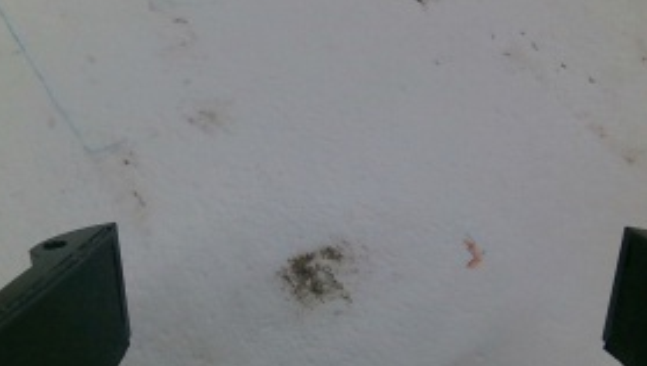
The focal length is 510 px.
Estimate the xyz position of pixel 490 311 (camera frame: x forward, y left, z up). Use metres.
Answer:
(0.160, -0.054, -0.042)

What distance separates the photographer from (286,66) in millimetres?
210

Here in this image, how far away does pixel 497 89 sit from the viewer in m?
0.22

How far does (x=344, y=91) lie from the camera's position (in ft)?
0.68

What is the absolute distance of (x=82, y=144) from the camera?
17.3cm

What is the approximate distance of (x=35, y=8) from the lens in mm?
208

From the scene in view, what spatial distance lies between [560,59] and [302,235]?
0.523 ft

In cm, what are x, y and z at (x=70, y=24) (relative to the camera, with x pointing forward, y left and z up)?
(20.5, 10.2, 6.4)

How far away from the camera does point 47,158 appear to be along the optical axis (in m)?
0.17

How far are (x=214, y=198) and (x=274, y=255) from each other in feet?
0.10

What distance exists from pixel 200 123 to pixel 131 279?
0.211 feet

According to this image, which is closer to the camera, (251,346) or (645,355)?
(645,355)

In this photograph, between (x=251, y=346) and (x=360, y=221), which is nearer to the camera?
(x=251, y=346)

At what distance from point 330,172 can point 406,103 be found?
50 millimetres

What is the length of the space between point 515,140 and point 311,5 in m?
0.11

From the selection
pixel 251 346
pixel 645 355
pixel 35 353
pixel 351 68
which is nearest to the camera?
pixel 35 353

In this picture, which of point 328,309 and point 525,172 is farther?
point 525,172

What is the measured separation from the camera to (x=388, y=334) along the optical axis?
15.0 centimetres

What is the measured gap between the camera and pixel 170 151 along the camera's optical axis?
177mm

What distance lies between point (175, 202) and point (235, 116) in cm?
4.3

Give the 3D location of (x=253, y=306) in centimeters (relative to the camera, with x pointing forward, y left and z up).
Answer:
(14.9, 2.1, -3.7)

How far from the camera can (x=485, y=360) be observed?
0.15m

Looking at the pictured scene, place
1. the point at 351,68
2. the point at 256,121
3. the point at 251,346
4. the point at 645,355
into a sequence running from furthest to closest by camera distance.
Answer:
the point at 351,68 > the point at 256,121 > the point at 251,346 > the point at 645,355
